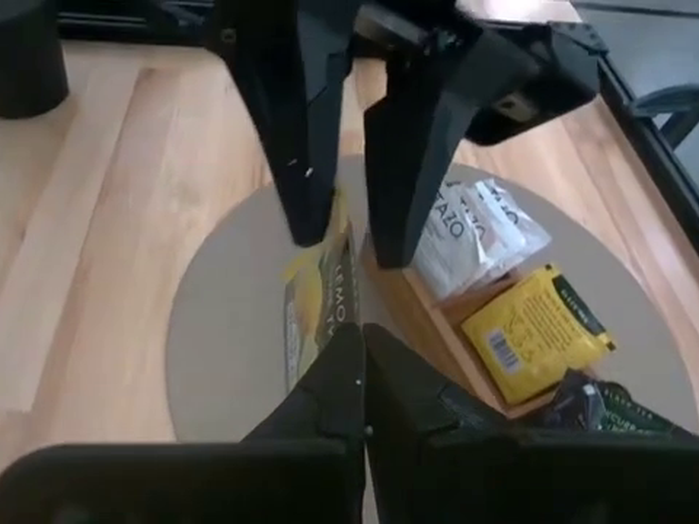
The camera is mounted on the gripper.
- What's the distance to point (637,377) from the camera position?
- About 35.5 centimeters
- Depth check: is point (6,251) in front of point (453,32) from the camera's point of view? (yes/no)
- No
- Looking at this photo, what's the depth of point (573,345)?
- About 29.6 centimeters
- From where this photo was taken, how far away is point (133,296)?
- About 33.4 centimeters
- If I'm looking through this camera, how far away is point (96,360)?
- About 30.3 centimeters
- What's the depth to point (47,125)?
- About 42.1 centimeters
